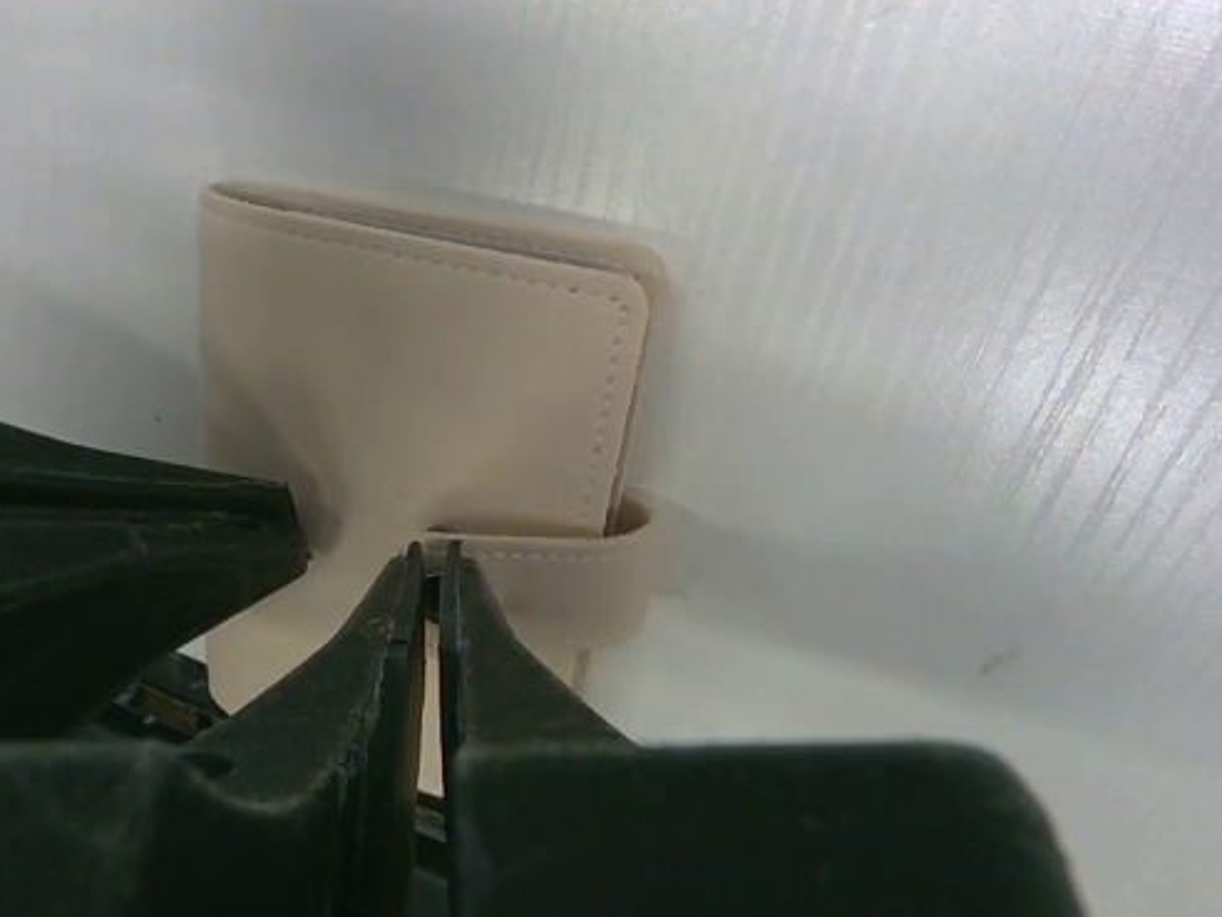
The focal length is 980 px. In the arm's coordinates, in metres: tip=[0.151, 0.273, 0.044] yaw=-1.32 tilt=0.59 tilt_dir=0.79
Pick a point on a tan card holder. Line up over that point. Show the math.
Tan card holder: at (443, 396)
Where the gripper would land: (472, 530)
Offset right in the picture ≈ -0.004 m
Offset up in the picture ≈ 0.024 m
Picture right, in the arm's axes = (cos(yaw), sin(yaw)) = (cos(-1.32), sin(-1.32)) = (0.248, -0.969)
Picture up, in the arm's axes = (-sin(yaw), cos(yaw)) = (0.969, 0.248)
Move = offset right * picture right + offset up * picture up = -0.004 * (0.248, -0.969) + 0.024 * (0.969, 0.248) = (0.022, 0.010) m
New position = tip + move = (0.151, 0.273) + (0.022, 0.010) = (0.173, 0.283) m
Length of the move = sqrt(0.022^2 + 0.010^2) = 0.024 m
Lined up before moving (within 0.02 m)? 0.024 >= 0.02, so no
